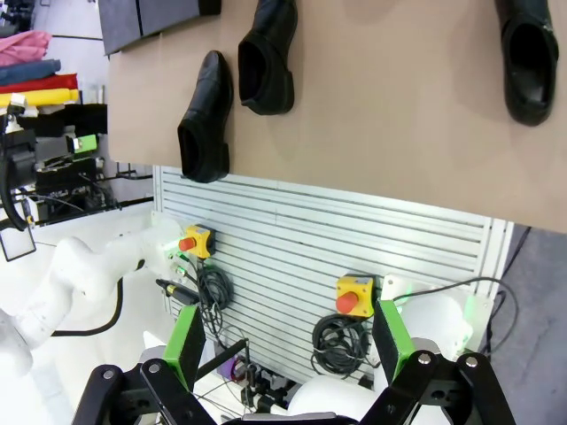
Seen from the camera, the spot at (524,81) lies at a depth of 31.4 centimetres.
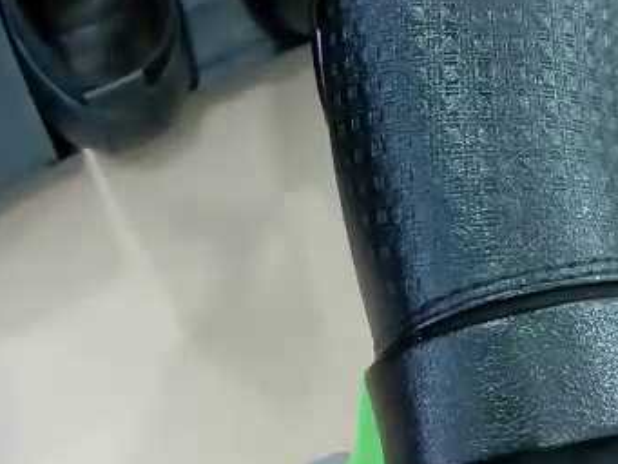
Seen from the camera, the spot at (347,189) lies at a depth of 11.6 centimetres.
